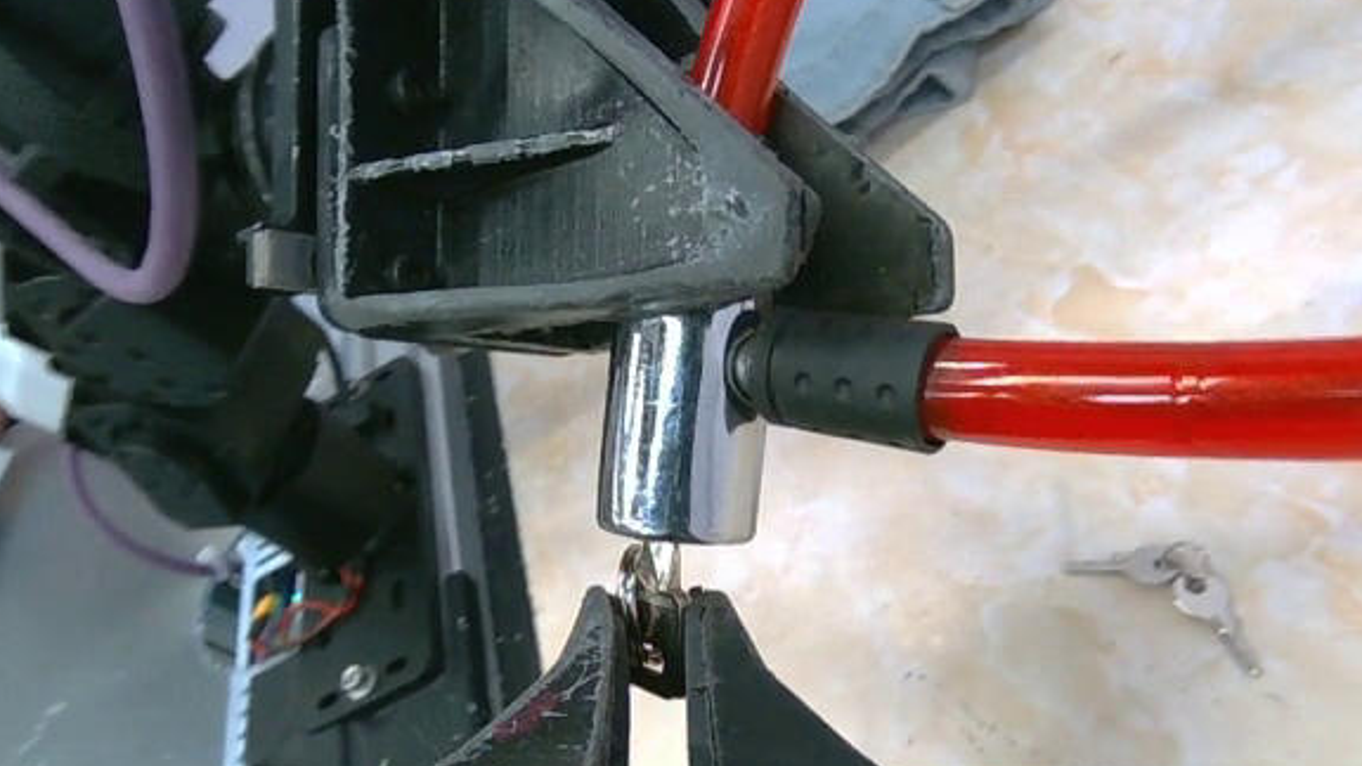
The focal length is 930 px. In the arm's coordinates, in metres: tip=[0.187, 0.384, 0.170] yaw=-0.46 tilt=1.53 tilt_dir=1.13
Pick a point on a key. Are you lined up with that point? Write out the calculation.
Key: pixel (1202, 599)
Spot straight below the gripper: (676, 608)
Error right in the image ≈ 0.094 m
Error up in the image ≈ 0.056 m
Image right, in the arm's axes = (cos(yaw), sin(yaw)) = (cos(-0.46), sin(-0.46)) = (0.896, -0.444)
Image up, in the arm's axes = (-sin(yaw), cos(yaw)) = (0.444, 0.896)
Move = error right * image right + error up * image up = 0.094 * (0.896, -0.444) + 0.056 * (0.444, 0.896) = (0.109, 0.008) m
New position = tip + move = (0.187, 0.384) + (0.109, 0.008) = (0.296, 0.392) m
Length of the move = sqrt(0.109^2 + 0.008^2) = 0.109 m
Lined up (within 0.02 m)? 0.109 >= 0.02, so no
